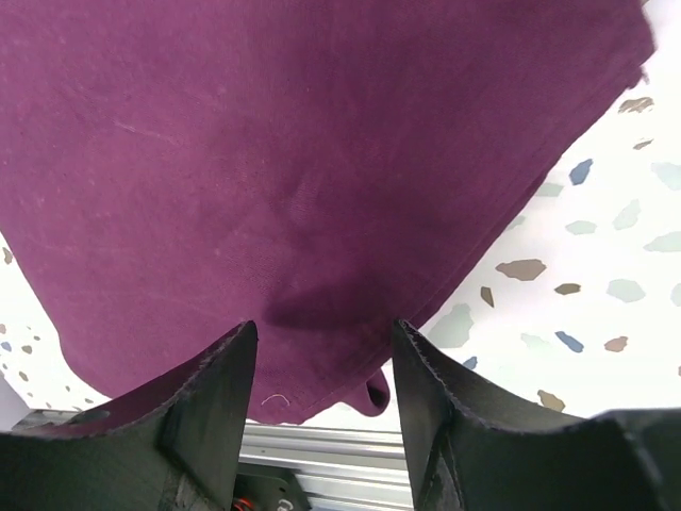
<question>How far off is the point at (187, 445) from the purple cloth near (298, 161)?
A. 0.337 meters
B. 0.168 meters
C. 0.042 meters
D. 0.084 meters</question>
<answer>D</answer>
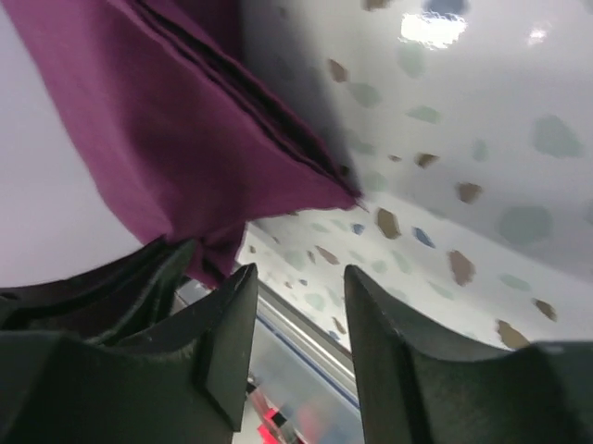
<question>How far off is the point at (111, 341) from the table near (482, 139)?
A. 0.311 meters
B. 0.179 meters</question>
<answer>B</answer>
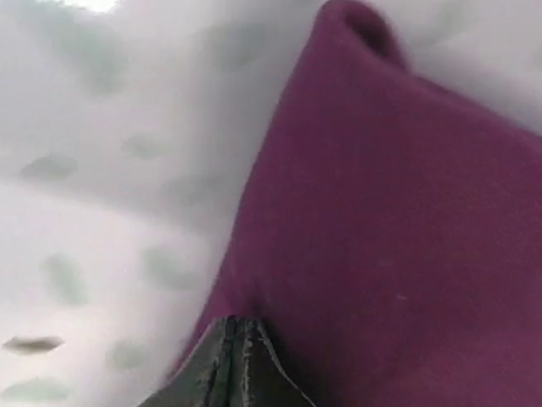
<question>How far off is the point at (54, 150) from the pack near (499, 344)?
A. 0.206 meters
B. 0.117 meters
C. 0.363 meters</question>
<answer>B</answer>
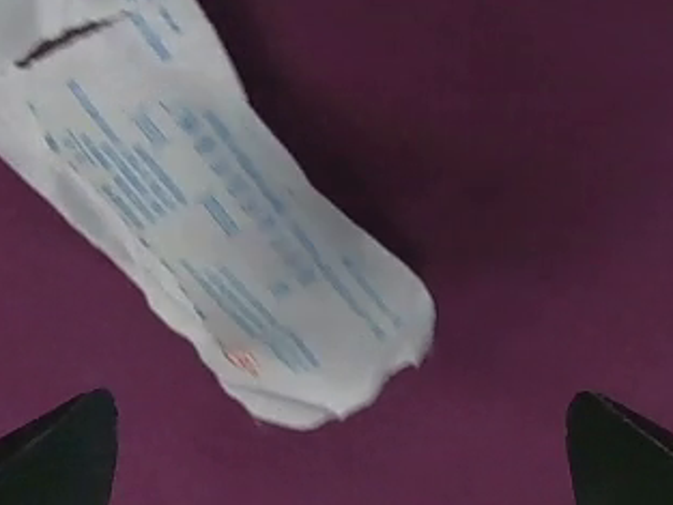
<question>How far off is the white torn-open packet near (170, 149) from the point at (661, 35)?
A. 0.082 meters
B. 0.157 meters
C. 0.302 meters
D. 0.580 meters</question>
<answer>A</answer>
